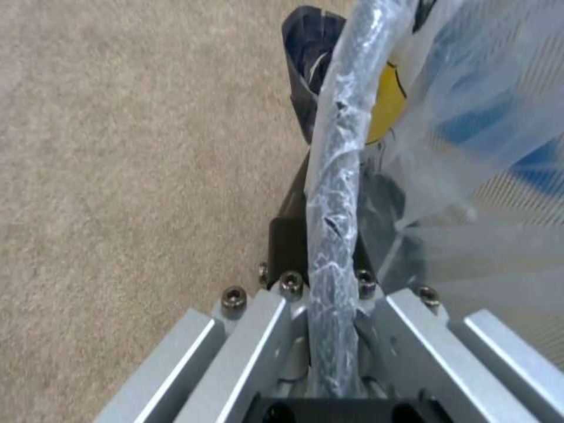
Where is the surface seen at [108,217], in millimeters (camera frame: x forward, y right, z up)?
(327, -199, -4)

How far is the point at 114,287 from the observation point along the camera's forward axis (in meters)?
0.313

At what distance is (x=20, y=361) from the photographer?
0.945 ft

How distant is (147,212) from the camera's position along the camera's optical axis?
0.334 meters

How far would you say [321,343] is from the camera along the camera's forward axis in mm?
94

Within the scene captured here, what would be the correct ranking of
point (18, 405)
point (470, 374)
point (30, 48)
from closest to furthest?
1. point (470, 374)
2. point (18, 405)
3. point (30, 48)

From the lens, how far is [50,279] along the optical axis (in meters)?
0.306

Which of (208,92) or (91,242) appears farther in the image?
(208,92)

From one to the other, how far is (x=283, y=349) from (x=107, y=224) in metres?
0.308

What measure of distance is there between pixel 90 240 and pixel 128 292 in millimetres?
64

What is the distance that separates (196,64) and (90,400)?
0.320 m

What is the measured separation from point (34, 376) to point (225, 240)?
0.714 ft

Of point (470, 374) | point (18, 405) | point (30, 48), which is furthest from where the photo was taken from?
point (30, 48)

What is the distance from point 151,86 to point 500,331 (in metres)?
0.398

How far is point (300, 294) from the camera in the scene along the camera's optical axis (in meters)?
0.102

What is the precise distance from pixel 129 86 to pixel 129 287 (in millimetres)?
192

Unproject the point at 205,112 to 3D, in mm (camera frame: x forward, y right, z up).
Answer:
(369, -98, 98)

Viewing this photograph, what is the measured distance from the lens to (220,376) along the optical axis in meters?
0.068

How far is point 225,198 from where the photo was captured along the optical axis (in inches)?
13.76

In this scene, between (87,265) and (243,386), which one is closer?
(243,386)

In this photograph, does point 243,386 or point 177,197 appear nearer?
point 243,386

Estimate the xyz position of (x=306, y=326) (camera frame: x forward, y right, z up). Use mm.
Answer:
(101, 9, -30)

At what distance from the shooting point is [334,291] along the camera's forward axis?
0.309 feet
